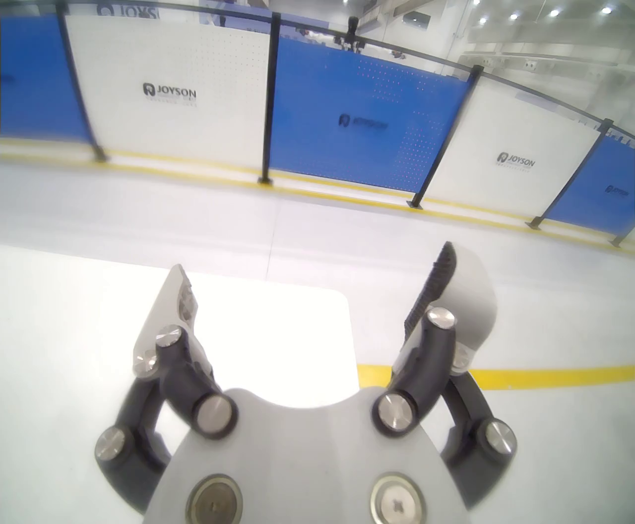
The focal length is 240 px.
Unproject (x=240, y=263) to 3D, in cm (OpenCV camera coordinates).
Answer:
(-40.4, 6.0, 135.2)

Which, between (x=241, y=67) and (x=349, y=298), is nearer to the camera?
(x=349, y=298)

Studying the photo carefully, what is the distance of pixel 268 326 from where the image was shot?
1.354 feet

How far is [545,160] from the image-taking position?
1974 mm

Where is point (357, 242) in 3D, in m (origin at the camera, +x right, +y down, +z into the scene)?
(0.317, -0.070, 1.648)

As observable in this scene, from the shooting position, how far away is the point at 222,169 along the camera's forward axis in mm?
2048

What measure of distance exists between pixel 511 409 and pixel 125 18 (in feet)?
10.20

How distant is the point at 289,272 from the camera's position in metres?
1.36

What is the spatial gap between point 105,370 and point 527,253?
264.3cm

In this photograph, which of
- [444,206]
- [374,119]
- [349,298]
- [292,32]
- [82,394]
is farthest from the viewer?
[444,206]

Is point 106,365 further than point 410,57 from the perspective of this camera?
No

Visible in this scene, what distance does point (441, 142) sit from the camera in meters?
1.91

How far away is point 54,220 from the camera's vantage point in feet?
4.58

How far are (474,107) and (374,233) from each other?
125.8cm

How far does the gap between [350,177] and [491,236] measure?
4.362 feet

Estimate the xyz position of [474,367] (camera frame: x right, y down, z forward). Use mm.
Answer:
(797, 558, 1125)

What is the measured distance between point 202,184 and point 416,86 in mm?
1768

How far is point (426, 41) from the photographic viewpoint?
1608 mm

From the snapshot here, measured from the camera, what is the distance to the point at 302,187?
2.07 m

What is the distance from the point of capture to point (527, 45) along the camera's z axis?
1590 millimetres

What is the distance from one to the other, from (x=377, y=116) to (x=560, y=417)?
210.1 centimetres

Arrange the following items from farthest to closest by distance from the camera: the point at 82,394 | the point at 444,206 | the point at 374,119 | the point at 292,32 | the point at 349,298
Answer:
the point at 444,206 → the point at 374,119 → the point at 292,32 → the point at 349,298 → the point at 82,394

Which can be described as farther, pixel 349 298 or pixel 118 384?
pixel 349 298
